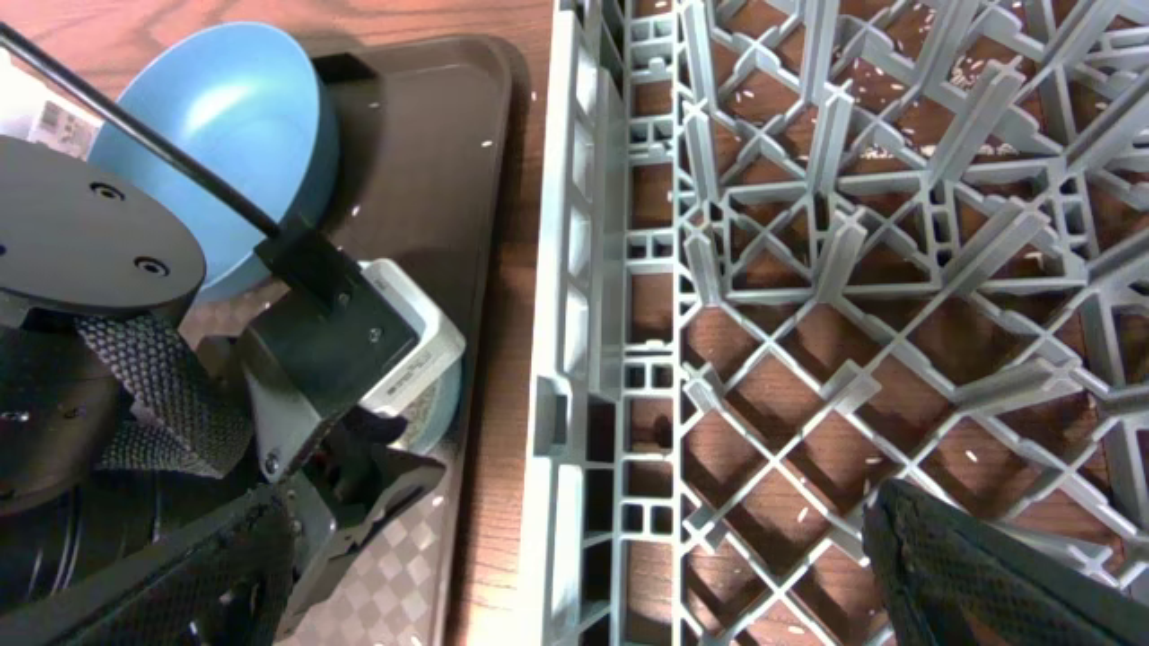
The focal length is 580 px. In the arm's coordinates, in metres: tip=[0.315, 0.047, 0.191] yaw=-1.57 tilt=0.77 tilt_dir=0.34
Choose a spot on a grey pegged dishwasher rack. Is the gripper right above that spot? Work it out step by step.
Grey pegged dishwasher rack: pixel (600, 370)
Where the gripper would land: (694, 508)
Gap right in the image ≈ -0.036 m
Gap up in the image ≈ 0.060 m
Image right, in the arm's axes = (cos(yaw), sin(yaw)) = (cos(-1.57), sin(-1.57)) = (0.001, -1.000)
Image up, in the arm's axes = (-sin(yaw), cos(yaw)) = (1.000, 0.001)
Move = gap right × image right + gap up × image up = -0.036 × (0.001, -1.000) + 0.060 × (1.000, 0.001) = (0.060, 0.036) m
Target = tip + move = (0.315, 0.047) + (0.060, 0.036) = (0.375, 0.083) m
Distance to move = √(0.060² + 0.036²) = 0.070 m
Lined up (within 0.02 m)? 0.070 ≥ 0.02, so no
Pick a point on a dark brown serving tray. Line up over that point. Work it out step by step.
Dark brown serving tray: pixel (421, 92)
Where the gripper would land: (694, 508)
Gap right in the image ≈ -0.169 m
Gap up in the image ≈ 0.264 m
Image right, in the arm's axes = (cos(yaw), sin(yaw)) = (cos(-1.57), sin(-1.57)) = (0.001, -1.000)
Image up, in the arm's axes = (-sin(yaw), cos(yaw)) = (1.000, 0.001)
Move = gap right × image right + gap up × image up = -0.169 × (0.001, -1.000) + 0.264 × (1.000, 0.001) = (0.264, 0.169) m
Target = tip + move = (0.315, 0.047) + (0.264, 0.169) = (0.579, 0.216) m
Distance to move = √(0.264² + 0.169²) = 0.313 m
Lined up before moving (within 0.02 m)? 0.313 ≥ 0.02, so no
